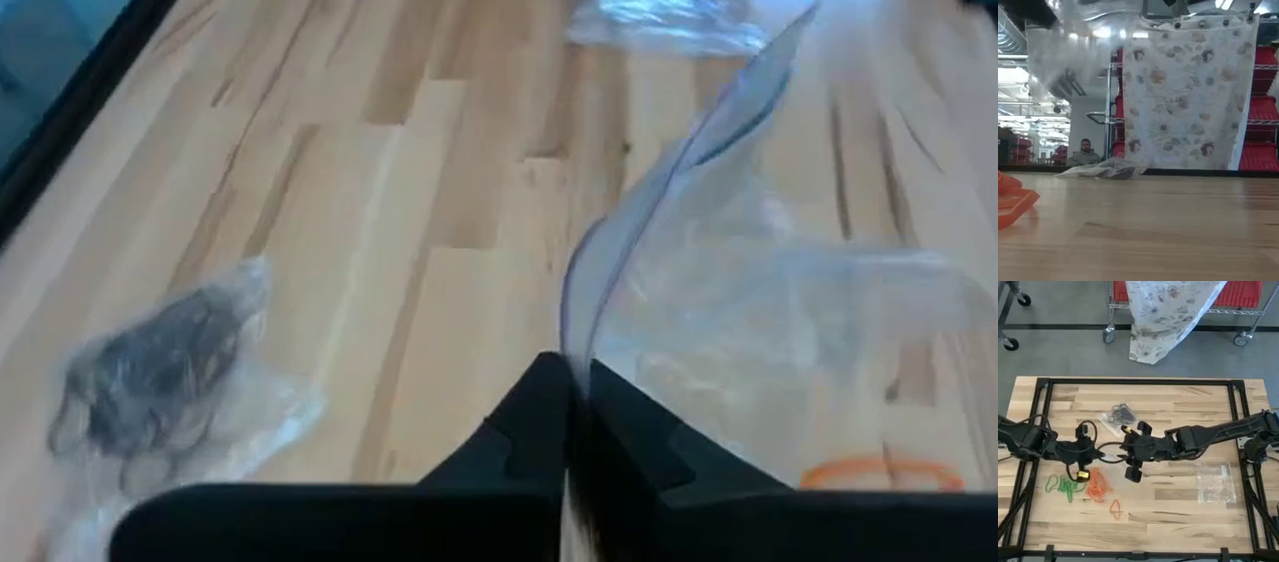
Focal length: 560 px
I'd like to know the distance between the point at (342, 344) and the point at (703, 389). (Unit: inches) Reply in plain English.
Answer: Taking depth into account, the point at (342, 344) and the point at (703, 389) are 8.4 in apart.
I'd like to know the distance between the point at (313, 380) and the point at (349, 184). (Unit: inches) Reply in plain English.
Answer: Taking depth into account, the point at (313, 380) and the point at (349, 184) are 5.9 in apart.
I'd like to know the distance between the point at (730, 435) and the point at (892, 422). (Unit: inches) Reply in plain English.
Answer: Taking depth into account, the point at (730, 435) and the point at (892, 422) are 3.4 in apart.
The point at (892, 422) is how far from the camera? (Unit: inches) Reply in plain English.
Answer: The range from the camera to the point at (892, 422) is 11.4 in.
The point at (720, 361) and the point at (349, 184): which is further from the camera? Reply in plain English.
Answer: Of the pair the point at (720, 361) and the point at (349, 184), the one farther out is the point at (349, 184).
Tell me: the point at (730, 435) or the point at (342, 344), which is nearer the camera? Reply in plain English.
Answer: Checking the point at (730, 435) against the point at (342, 344), the one with less depth is the point at (730, 435).
camera to the point at (313, 380) distance pls
(Unit: inches) Reply in plain English.
Answer: Along the camera's viewing axis, the point at (313, 380) is 13.0 in out.
I need to know: is the point at (703, 389) over 28 in from the camera?
Answer: No.
